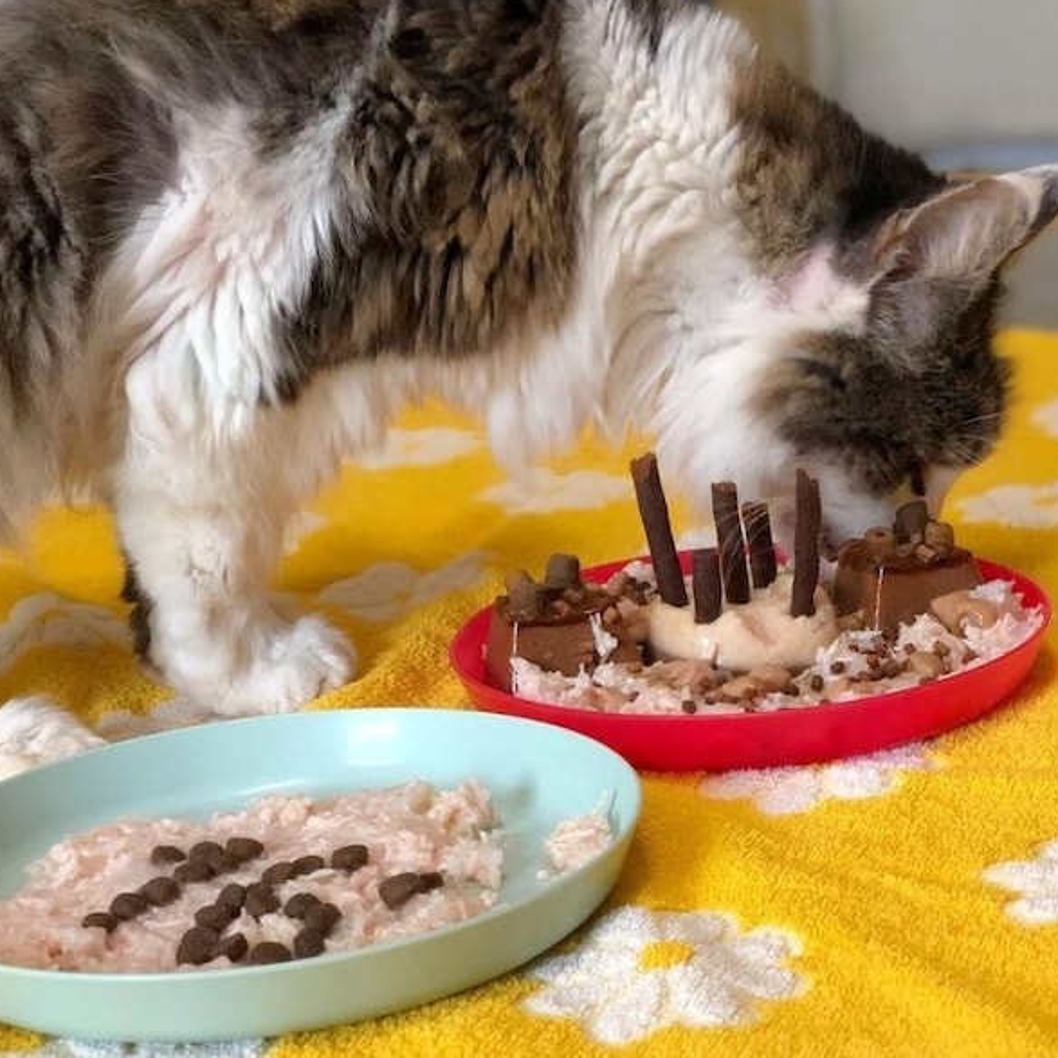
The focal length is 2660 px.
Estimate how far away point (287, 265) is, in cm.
84.5
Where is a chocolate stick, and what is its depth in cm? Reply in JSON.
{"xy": [658, 530], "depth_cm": 88.2}
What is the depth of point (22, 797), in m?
0.780
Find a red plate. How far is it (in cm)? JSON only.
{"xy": [774, 727], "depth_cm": 81.0}
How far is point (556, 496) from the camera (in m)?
1.168
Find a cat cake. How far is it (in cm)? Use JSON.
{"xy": [750, 617], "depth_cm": 87.2}
